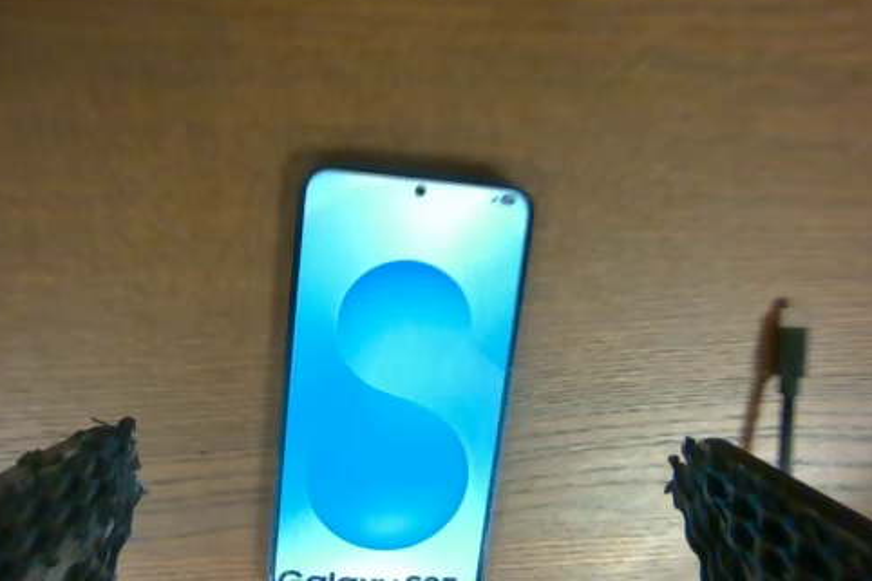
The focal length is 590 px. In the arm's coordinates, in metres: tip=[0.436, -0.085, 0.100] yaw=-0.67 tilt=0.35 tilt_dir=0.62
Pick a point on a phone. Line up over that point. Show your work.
Phone: pixel (411, 243)
Spot straight below the gripper: (386, 322)
Offset right in the image ~ 0.008 m
Offset up in the image ~ 0.027 m
Image right, in the arm's axes = (cos(yaw), sin(yaw)) = (cos(-0.67), sin(-0.67)) = (0.784, -0.621)
Image up, in the arm's axes = (-sin(yaw), cos(yaw)) = (0.621, 0.784)
Move = offset right * image right + offset up * image up = 0.008 * (0.784, -0.621) + 0.027 * (0.621, 0.784) = (0.023, 0.016) m
New position = tip + move = (0.436, -0.085) + (0.023, 0.016) = (0.459, -0.069) m
Distance to move = sqrt(0.023**2 + 0.016**2) = 0.028 m
Already lined up (within 0.02 m)? 0.028 >= 0.02, so no
